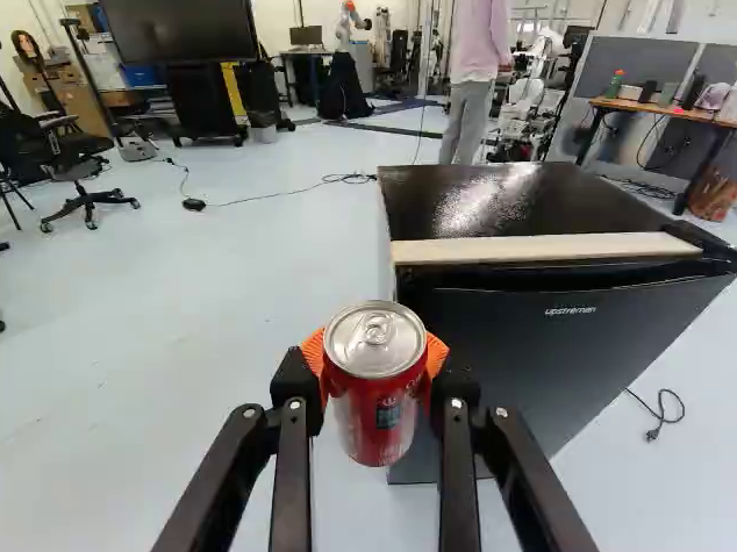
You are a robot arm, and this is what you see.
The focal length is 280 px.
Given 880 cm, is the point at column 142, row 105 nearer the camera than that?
Yes.
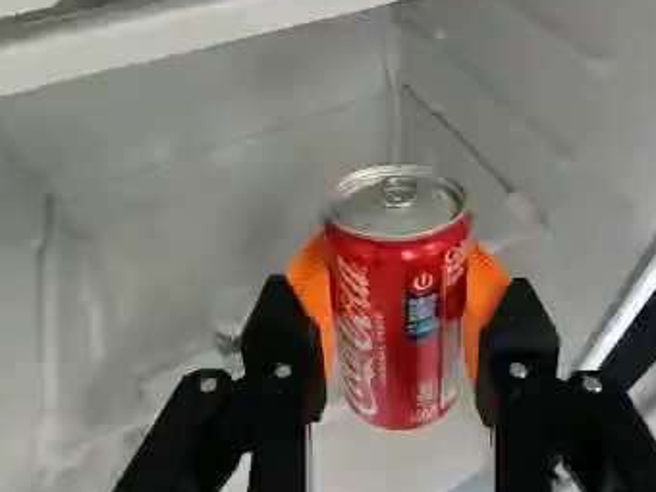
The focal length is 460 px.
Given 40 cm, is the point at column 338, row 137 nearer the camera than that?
No.
